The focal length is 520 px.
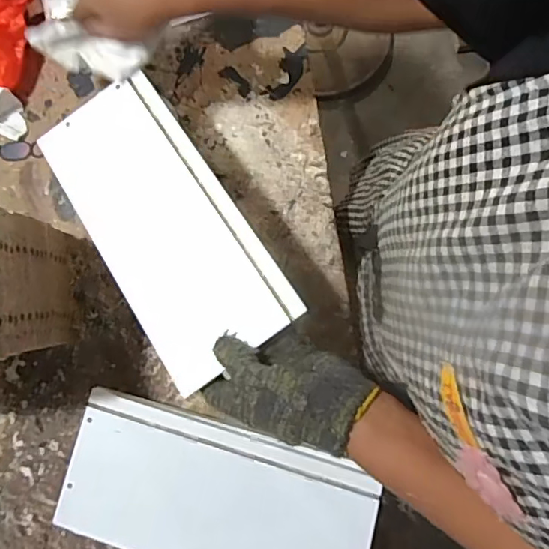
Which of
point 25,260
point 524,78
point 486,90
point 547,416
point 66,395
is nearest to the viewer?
point 547,416

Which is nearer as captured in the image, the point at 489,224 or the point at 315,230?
the point at 489,224

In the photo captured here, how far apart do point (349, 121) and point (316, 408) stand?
1.165 m

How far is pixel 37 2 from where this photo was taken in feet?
1.940

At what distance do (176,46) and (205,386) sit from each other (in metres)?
0.413

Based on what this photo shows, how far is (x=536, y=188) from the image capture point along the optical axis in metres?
0.225

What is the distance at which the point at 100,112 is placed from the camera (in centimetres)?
50.5

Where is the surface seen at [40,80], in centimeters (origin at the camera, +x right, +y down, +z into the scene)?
(-30.1, -24.9, 62.9)

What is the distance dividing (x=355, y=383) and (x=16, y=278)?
313 millimetres

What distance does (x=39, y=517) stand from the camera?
588 mm

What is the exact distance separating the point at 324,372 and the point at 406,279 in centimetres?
12.3

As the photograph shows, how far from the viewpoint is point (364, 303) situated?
20.55 inches

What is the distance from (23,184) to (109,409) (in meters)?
0.291

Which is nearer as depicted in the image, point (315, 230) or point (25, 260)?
point (25, 260)

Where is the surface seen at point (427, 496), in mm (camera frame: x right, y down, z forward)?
(106, 151, 391)

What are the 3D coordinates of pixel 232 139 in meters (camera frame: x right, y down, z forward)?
(-0.051, -0.162, 0.601)

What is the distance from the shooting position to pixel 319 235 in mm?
584

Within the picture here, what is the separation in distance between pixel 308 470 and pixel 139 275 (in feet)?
0.804

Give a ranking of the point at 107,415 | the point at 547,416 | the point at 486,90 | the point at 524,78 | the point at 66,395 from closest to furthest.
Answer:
the point at 547,416 < the point at 524,78 < the point at 486,90 < the point at 107,415 < the point at 66,395

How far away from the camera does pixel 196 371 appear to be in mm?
472

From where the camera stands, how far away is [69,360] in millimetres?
602

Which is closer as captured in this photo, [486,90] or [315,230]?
[486,90]

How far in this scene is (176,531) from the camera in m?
0.528
